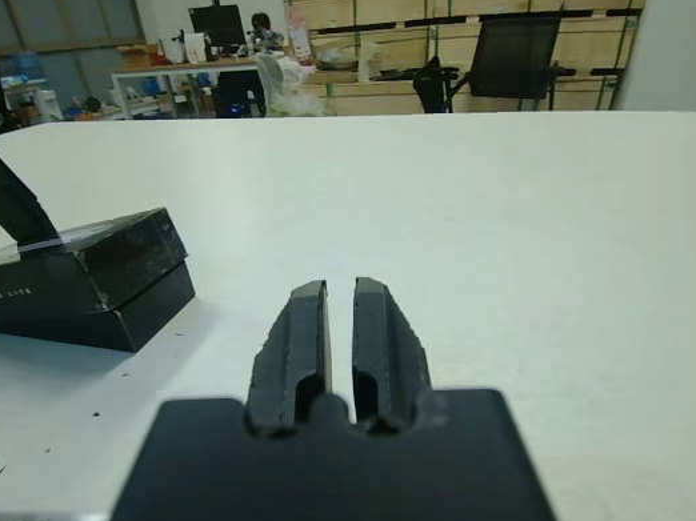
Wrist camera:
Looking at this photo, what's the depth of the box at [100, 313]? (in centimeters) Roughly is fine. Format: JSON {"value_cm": 16}
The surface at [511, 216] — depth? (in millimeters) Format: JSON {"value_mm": 275}
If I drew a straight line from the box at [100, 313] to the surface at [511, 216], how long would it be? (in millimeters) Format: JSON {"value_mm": 248}
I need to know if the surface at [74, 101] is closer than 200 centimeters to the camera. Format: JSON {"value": false}
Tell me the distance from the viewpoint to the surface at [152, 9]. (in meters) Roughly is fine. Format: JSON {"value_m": 4.79}
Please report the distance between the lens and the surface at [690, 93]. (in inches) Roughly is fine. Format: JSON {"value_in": 80}
